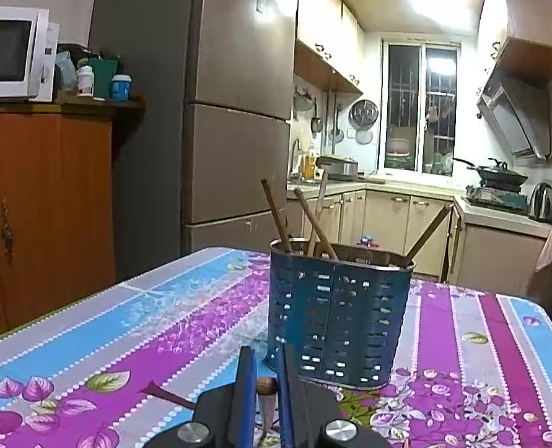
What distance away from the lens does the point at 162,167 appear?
109.4 cm

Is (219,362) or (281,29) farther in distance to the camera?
(281,29)

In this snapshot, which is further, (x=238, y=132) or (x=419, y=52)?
(x=419, y=52)

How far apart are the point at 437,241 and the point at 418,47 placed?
6.462 feet

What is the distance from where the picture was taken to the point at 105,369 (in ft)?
1.24

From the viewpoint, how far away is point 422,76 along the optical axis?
3398 mm

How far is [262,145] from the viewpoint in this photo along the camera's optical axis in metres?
1.33

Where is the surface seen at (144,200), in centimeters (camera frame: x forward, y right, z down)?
(114.8, -41.3, -8.1)

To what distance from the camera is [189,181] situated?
105.1 cm

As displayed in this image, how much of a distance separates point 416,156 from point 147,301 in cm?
347.4

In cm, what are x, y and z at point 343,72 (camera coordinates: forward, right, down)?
(282.2, 53.3, -121.5)

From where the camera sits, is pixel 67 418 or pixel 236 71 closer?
pixel 67 418

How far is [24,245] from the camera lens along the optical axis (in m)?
0.83

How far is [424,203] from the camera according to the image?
304.2 cm

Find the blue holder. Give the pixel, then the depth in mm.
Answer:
(337, 318), 371 mm

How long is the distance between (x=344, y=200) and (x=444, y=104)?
5.678 ft

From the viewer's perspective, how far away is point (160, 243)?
113.3 cm

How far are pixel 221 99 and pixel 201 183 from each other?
0.865 feet
